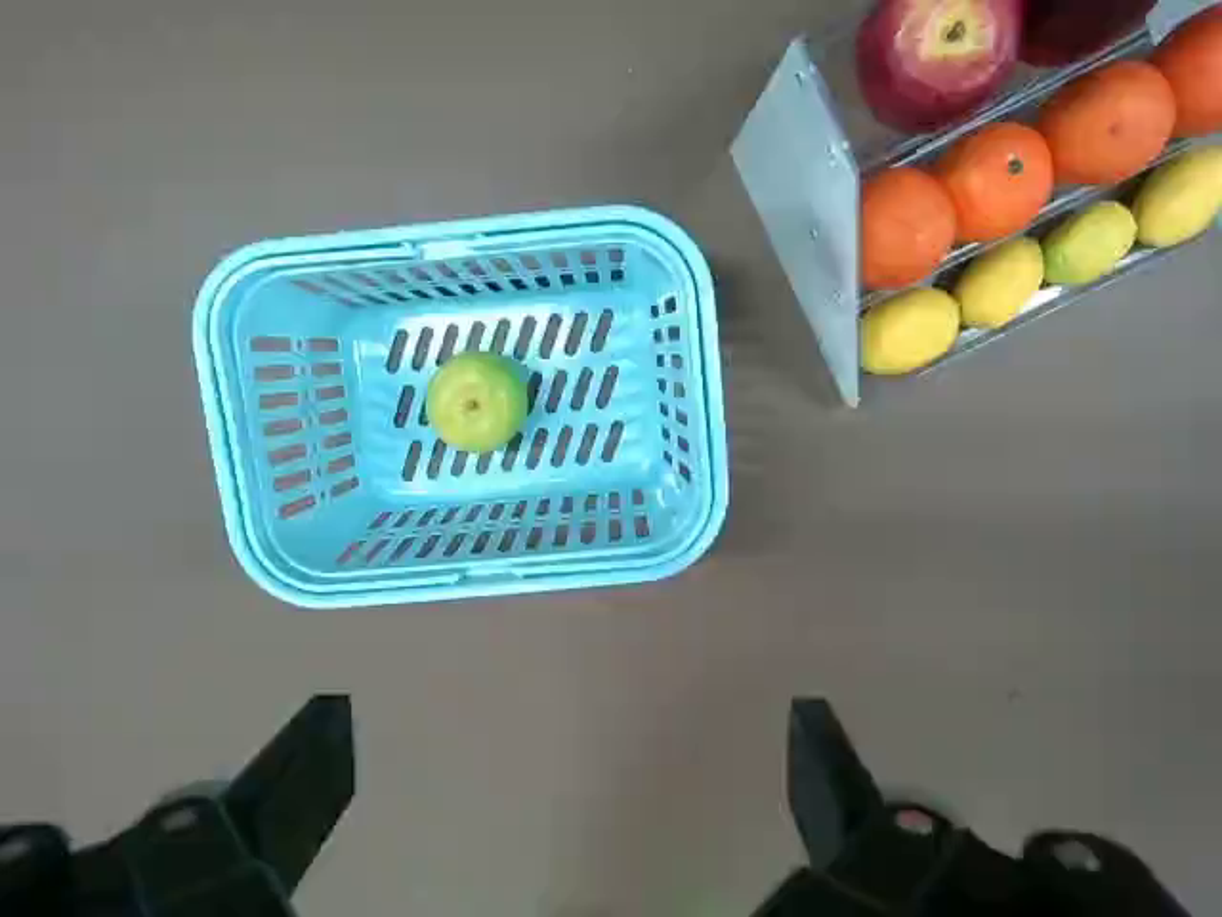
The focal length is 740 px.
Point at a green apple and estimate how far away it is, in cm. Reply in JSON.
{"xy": [474, 402], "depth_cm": 57.1}
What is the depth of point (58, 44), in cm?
59.3
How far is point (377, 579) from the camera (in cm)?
47.9
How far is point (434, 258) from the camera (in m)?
0.462
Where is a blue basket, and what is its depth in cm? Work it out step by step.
Position in the image: (703, 409)
Edges: (207, 431), (721, 386)
Span in pixels = √((721 - 207)² + (431 - 386)²) = 516 px
Real span ≈ 32.0 cm
Distance from the camera = focal length × real span / span in pixels = 740 × 32.0 / 516 = 45.9 cm
